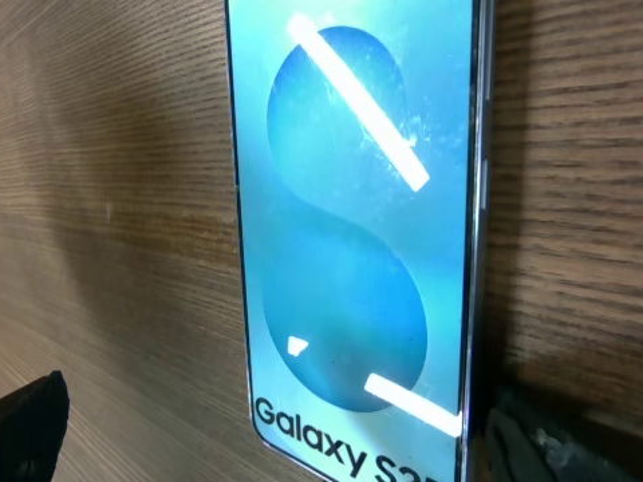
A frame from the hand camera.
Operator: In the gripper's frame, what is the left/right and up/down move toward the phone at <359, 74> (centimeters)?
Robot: 1.8 to the right, 6.5 up
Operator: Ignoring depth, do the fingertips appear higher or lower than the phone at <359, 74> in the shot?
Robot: lower
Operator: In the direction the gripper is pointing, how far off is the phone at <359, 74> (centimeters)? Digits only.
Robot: 2.9
